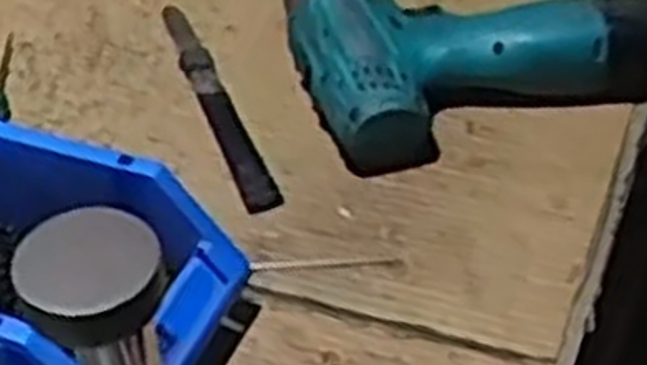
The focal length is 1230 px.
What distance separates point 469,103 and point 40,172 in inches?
9.54

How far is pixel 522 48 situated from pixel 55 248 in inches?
14.40

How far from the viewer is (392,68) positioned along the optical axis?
634mm

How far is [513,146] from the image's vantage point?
65.4 cm

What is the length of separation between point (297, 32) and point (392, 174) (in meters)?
0.10

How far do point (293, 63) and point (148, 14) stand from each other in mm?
107

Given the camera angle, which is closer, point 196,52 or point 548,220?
point 548,220

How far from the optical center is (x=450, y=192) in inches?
24.67

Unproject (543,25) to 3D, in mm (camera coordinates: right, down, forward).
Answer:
(117, -84, 654)

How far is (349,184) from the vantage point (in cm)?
64.1

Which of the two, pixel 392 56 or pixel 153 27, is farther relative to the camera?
pixel 153 27

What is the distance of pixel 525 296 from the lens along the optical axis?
582 millimetres

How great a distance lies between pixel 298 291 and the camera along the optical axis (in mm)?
589

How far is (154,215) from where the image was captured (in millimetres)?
552

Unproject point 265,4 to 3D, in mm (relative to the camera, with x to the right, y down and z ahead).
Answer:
(-35, -108, 744)

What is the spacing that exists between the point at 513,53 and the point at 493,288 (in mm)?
139

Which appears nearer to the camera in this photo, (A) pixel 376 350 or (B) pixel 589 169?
(A) pixel 376 350

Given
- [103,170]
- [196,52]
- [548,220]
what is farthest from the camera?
[196,52]

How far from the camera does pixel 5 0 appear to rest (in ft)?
2.48

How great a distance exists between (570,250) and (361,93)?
0.13 m

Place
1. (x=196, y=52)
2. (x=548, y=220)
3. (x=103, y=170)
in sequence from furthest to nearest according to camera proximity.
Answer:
(x=196, y=52) > (x=548, y=220) > (x=103, y=170)

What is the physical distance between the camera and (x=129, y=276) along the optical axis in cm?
34.5

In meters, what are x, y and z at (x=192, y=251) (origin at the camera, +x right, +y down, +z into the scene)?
(-0.059, 0.031, 0.552)
